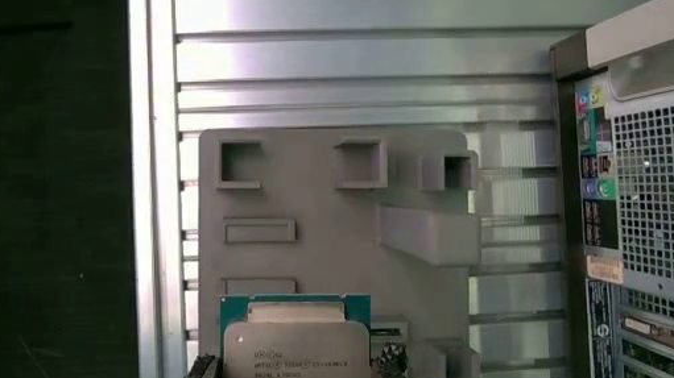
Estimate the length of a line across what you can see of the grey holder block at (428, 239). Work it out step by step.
Real size ≈ 2.9 cm
Edges: (426, 262), (431, 209)
Size in pixels = sqrt((431 - 426)^2 + (262 - 209)^2) = 53 px
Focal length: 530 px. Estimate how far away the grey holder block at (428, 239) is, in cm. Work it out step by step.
Depth = focal length * real size / size in pixels = 530 * 2.9 / 53 = 29.0 cm
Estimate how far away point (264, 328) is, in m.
0.153
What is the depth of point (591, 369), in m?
0.416
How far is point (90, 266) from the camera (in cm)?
123.1
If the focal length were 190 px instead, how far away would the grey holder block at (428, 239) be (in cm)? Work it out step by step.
Depth = focal length * real size / size in pixels = 190 * 2.9 / 53 = 10.4 cm
